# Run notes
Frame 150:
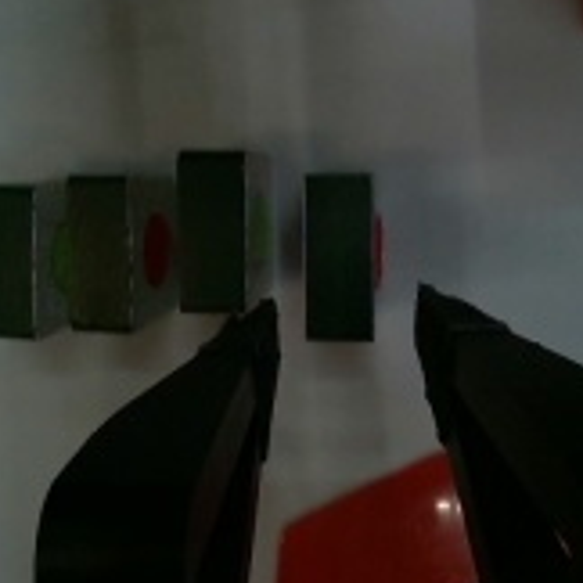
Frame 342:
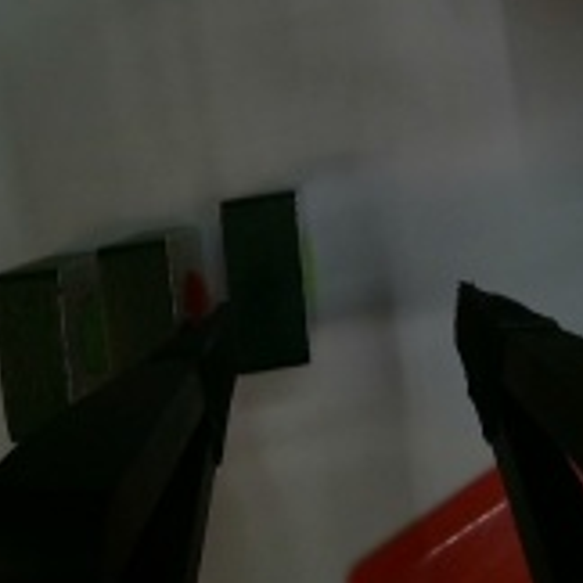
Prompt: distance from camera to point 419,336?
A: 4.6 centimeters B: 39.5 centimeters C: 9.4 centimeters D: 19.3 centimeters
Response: D

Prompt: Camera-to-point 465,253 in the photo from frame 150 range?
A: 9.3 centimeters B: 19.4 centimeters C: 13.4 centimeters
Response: B

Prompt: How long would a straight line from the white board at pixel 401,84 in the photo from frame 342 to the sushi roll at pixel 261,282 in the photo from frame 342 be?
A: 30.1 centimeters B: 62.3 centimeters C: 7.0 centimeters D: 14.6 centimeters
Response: C

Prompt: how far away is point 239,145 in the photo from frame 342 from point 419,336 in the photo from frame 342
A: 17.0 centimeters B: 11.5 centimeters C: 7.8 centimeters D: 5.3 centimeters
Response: C

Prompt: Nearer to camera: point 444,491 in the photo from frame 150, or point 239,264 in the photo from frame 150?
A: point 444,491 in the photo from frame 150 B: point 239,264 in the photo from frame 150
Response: B

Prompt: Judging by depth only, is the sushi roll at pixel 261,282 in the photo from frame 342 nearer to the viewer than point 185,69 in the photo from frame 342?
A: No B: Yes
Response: B

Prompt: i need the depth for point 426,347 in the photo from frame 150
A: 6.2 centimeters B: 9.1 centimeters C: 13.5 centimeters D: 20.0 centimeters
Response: C

